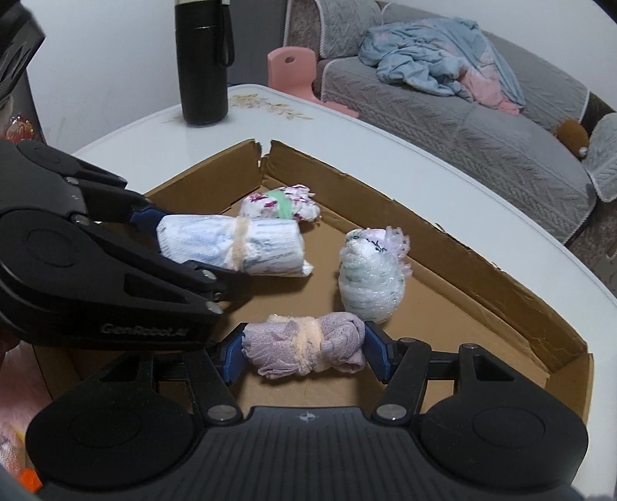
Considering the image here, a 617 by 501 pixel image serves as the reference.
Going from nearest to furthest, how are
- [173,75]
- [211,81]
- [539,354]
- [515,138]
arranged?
[539,354] → [211,81] → [515,138] → [173,75]

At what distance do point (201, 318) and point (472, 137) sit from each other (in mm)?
1027

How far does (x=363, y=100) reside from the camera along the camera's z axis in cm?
97.0

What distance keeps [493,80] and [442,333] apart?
135.7 cm

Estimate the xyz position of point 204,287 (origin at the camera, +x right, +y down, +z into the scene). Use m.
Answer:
(-0.043, 0.010, 0.116)

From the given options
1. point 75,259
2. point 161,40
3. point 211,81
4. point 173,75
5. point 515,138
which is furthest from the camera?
point 173,75

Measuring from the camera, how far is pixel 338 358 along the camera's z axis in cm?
12.6

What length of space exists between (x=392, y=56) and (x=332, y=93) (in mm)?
303

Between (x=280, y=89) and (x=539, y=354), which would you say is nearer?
(x=539, y=354)

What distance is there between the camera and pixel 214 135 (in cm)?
33.8

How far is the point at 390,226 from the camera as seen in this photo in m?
0.206

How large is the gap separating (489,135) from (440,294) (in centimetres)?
89.4

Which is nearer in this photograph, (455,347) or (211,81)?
(455,347)

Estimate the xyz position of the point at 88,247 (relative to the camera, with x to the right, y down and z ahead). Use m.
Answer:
(-0.071, -0.005, 0.074)

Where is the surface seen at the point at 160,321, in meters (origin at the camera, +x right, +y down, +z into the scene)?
(-0.047, 0.019, 0.083)

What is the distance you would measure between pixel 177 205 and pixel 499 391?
0.220 meters

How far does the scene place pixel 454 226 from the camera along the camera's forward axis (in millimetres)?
260

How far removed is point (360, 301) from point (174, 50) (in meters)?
1.418

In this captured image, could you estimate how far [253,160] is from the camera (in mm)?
240

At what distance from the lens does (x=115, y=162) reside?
0.293 meters

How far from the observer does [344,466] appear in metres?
0.041

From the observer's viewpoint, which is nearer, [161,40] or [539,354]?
[539,354]

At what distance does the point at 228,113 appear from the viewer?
15.12 inches
